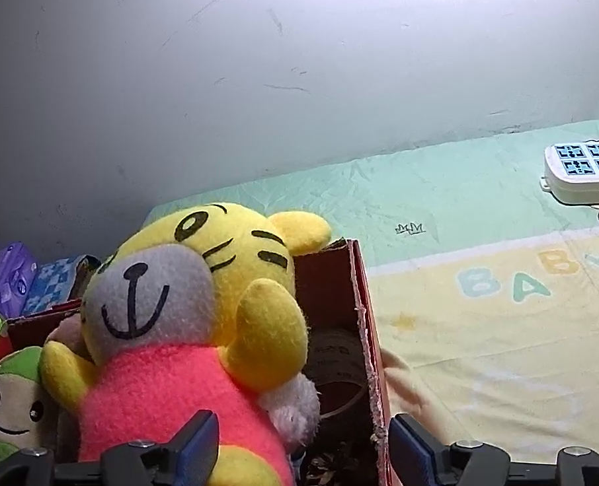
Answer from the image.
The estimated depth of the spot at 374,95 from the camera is 651mm.
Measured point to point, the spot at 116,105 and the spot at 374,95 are 367mm apart.
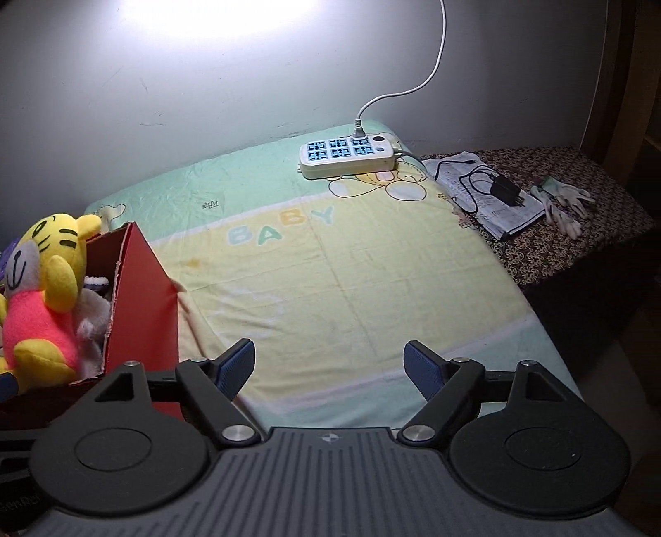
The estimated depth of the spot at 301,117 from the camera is 636mm.
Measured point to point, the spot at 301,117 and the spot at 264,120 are 83mm apart.
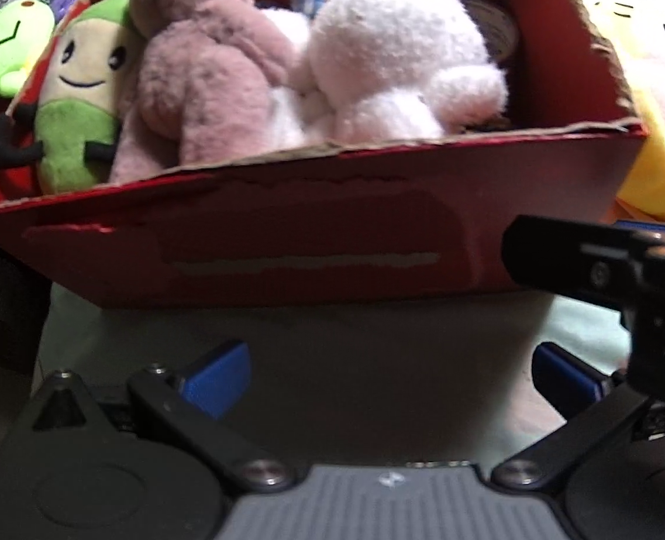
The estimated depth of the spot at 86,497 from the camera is 50mm.
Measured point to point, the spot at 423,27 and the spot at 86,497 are 178mm apart.
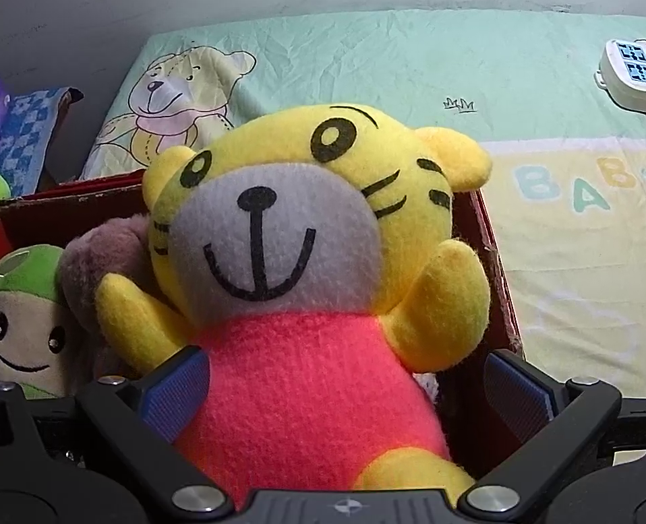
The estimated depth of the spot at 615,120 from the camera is 436mm.
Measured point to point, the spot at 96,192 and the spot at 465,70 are 396mm apart.
